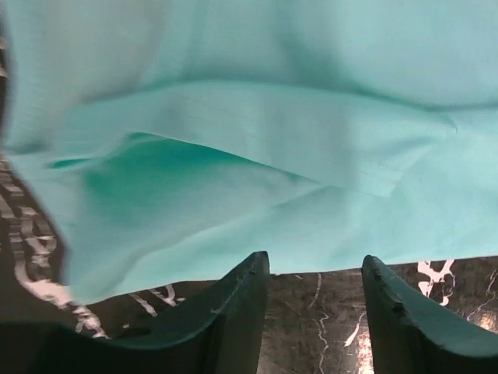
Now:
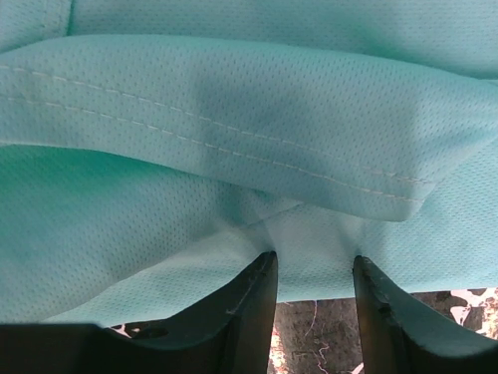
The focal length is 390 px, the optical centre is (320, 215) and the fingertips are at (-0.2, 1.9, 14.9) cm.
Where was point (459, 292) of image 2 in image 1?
[424, 268]
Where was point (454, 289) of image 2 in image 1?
[420, 262]
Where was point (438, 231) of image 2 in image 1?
[408, 216]
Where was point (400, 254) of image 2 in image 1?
[384, 234]
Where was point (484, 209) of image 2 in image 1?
[437, 199]
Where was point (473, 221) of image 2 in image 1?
[431, 208]
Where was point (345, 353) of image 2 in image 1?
[340, 323]
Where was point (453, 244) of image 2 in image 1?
[419, 226]
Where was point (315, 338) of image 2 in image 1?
[317, 309]
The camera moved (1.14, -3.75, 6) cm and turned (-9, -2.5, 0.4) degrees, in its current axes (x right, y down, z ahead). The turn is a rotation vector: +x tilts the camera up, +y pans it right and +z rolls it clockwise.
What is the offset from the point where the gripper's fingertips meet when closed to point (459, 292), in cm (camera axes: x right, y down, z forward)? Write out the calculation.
Match in image 1: (424, 268)
Lens distortion: small
With the camera's turn undone = (424, 268) rotated by (9, 2.5, -0.4) degrees = (442, 206)
Disparity in y = 206 − 292 = -86 px
Pixels from centre = 206 − 215 = -9 px
Depth = (focal length × move down − pixels from centre × move ahead) / disparity = (390 × (-3.75) − (-9) × 6) / (-86) = (-1462.5 − (-54)) / (-86) = -1408.5 / (-86) = 16.4 cm
Right of the camera = (x − centre x) × depth / focal length = (459 − 320) × 16.4 / 390 = 5.8 cm
Down from the camera = (y − centre y) × depth / focal length = (292 − 215) × 16.4 / 390 = 3.2 cm
Offset = (right, down, depth) − fingertips = (5.8, 3.2, 16.4) − (-0.2, 1.9, 14.9) = (6.0, 1.3, 1.5) cm
Between the fingers? no
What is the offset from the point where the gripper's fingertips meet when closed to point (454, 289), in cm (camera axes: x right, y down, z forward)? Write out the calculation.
Match in image 1: (420, 262)
Lens distortion: small
With the camera's turn undone = (420, 262) rotated by (9, 2.5, -0.4) degrees = (438, 200)
Disparity in y = 200 − 289 = -89 px
Pixels from centre = 200 − 215 = -15 px
Depth = (focal length × move down − pixels from centre × move ahead) / disparity = (390 × (-3.75) − (-15) × 6) / (-89) = (-1462.5 − (-90)) / (-89) = -1372.5 / (-89) = 15.4 cm
Right of the camera = (x − centre x) × depth / focal length = (454 − 320) × 15.4 / 390 = 5.3 cm
Down from the camera = (y − centre y) × depth / focal length = (289 − 215) × 15.4 / 390 = 2.9 cm
Offset = (right, down, depth) − fingertips = (5.3, 2.9, 15.4) − (-0.2, 1.9, 14.9) = (5.5, 1.0, 0.5) cm
Between the fingers? no
